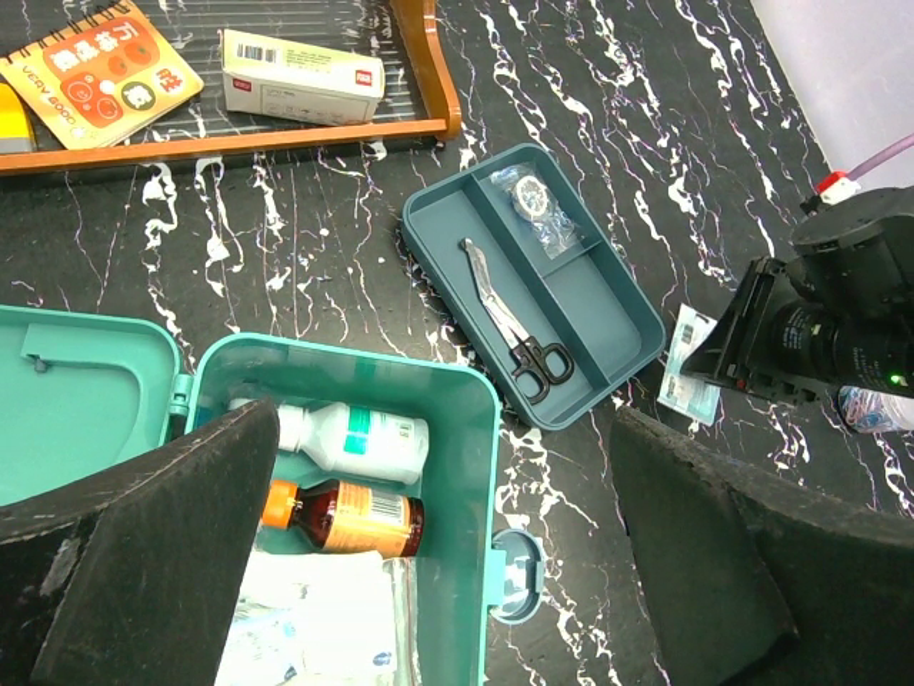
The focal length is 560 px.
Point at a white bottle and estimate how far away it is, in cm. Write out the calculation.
Location: (360, 442)
Opposite edges: (345, 472), (356, 407)
Size in the image = √((356 − 345)² + (472 − 407)²) = 66 px
Actual size ≈ 4.2 cm
Distance from the camera = focal length × actual size ÷ size in the image = 560 × 4.2 ÷ 66 = 35.6 cm
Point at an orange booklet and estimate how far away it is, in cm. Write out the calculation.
Location: (103, 77)
Opposite edges: (38, 114), (162, 37)
Size in the image = √((162 − 38)² + (114 − 37)²) = 146 px
Actual size ≈ 10.4 cm
Distance from the camera = focal length × actual size ÷ size in the image = 560 × 10.4 ÷ 146 = 39.9 cm
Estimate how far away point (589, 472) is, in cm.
45.4
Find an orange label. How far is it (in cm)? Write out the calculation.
Location: (373, 518)
Opposite edges: (334, 516), (409, 534)
Size in the image = √((409 − 334)² + (534 − 516)²) = 77 px
Actual size ≈ 4.8 cm
Distance from the camera = focal length × actual size ÷ size in the image = 560 × 4.8 ÷ 77 = 34.9 cm
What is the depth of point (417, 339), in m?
0.44
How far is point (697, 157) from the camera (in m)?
0.58
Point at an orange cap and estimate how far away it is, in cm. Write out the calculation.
Location: (280, 500)
Opposite edges: (274, 526), (286, 482)
Size in the image = √((286 − 274)² + (526 − 482)²) = 46 px
Actual size ≈ 2.7 cm
Distance from the camera = focal length × actual size ÷ size in the image = 560 × 2.7 ÷ 46 = 32.9 cm
